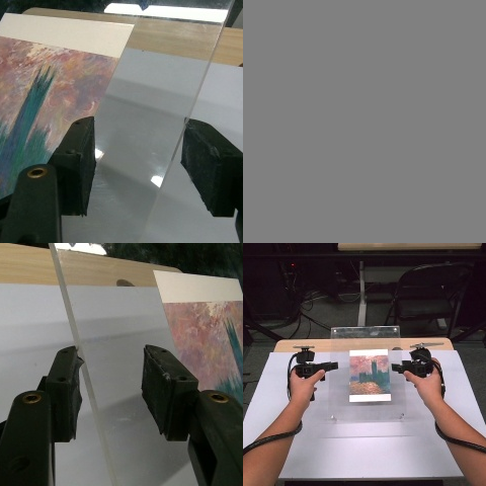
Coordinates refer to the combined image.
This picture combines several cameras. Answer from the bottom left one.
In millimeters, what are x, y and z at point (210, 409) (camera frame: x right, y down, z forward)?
(27, 14, 71)

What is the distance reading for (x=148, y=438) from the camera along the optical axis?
12.2 cm

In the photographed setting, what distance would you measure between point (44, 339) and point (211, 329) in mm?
162

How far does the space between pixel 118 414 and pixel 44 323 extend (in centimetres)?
17.1

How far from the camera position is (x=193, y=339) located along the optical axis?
171mm

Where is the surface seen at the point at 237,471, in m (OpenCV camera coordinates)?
(0.025, 0.024, 0.051)

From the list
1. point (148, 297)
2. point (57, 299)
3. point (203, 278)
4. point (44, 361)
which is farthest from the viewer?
point (57, 299)

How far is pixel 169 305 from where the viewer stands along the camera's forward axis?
0.527 feet

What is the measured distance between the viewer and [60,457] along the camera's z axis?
0.600ft

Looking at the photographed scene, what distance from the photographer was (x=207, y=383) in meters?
0.17

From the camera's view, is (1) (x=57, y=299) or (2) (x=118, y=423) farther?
(1) (x=57, y=299)

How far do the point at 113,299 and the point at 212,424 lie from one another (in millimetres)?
87

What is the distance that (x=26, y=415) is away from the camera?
0.06 metres

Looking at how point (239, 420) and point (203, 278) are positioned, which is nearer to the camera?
point (239, 420)

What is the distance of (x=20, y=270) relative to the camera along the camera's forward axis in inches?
11.28

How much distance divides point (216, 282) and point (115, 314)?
0.12m

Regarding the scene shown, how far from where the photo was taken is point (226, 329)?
0.649 ft
